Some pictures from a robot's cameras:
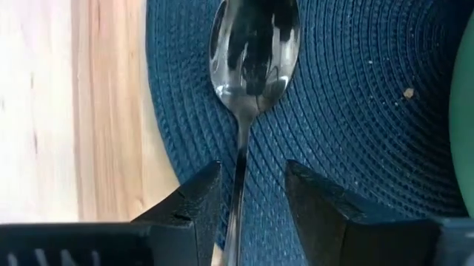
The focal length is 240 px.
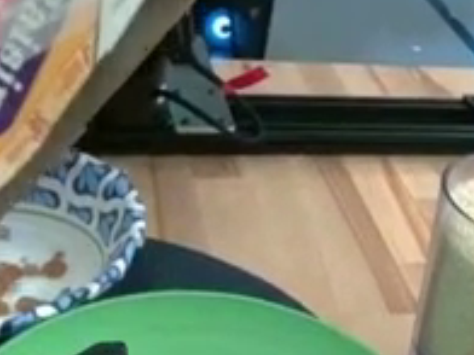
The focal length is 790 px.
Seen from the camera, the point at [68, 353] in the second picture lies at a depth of 42.2 centimetres.
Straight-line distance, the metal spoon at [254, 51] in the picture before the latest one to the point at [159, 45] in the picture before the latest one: 5.0 centimetres.
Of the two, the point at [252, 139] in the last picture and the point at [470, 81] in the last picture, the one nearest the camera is the point at [252, 139] in the last picture.
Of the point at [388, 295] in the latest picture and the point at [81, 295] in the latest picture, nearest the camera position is the point at [81, 295] in the latest picture.
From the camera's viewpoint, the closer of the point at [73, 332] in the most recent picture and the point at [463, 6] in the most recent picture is the point at [73, 332] in the most recent picture.
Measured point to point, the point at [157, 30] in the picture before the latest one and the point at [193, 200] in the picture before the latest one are 9.6 centimetres apart.
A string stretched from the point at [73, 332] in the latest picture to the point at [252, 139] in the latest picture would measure 28.2 centimetres.
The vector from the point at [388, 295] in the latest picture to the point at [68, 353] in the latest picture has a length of 21.9 centimetres.
